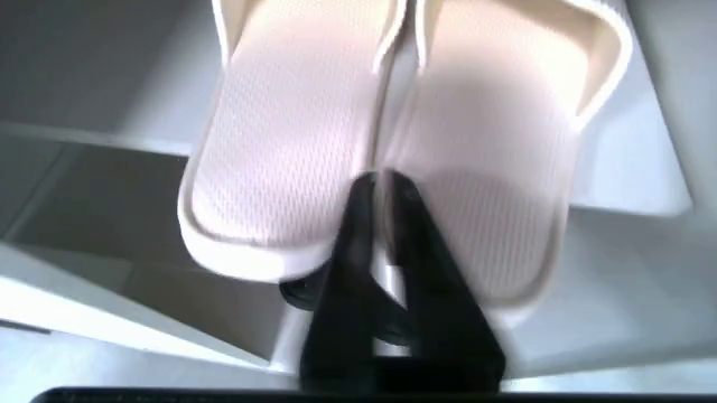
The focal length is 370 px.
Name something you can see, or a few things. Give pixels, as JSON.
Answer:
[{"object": "white slippers", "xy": [280, 146]}]

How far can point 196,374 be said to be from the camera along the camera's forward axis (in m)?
0.69
